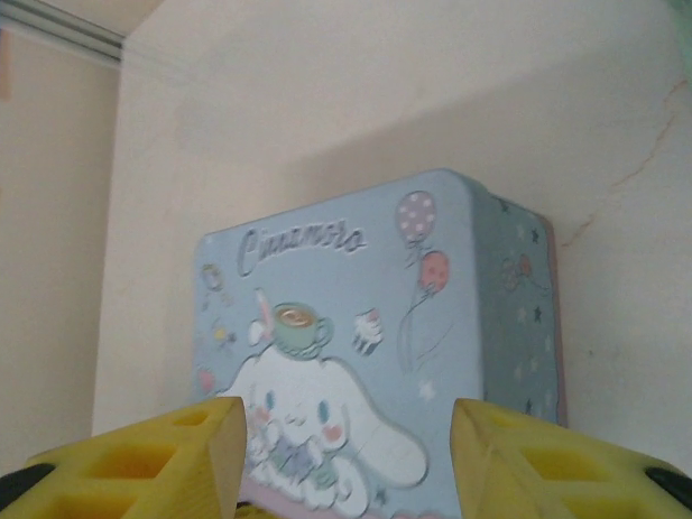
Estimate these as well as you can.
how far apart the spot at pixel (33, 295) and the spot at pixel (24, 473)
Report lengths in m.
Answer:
0.652
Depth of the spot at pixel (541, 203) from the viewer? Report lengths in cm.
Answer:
19.2
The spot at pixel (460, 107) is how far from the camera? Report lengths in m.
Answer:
0.224
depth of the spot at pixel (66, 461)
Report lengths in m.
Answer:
0.065
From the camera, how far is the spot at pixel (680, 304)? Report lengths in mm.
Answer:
155
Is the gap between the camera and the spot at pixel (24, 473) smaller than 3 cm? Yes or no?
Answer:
No
